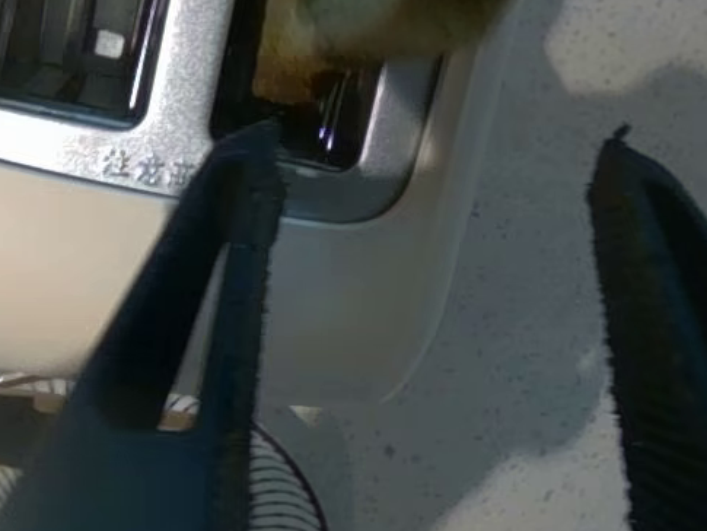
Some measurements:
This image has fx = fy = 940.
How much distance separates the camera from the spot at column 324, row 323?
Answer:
Maybe 185 mm.
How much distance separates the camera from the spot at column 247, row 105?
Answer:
Maybe 185 mm.
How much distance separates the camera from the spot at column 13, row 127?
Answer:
Maybe 165 mm.
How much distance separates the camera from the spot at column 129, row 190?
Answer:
Maybe 172 mm.
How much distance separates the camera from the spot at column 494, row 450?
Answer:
Maybe 404 mm.
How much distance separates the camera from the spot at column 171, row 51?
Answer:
Maybe 170 mm.
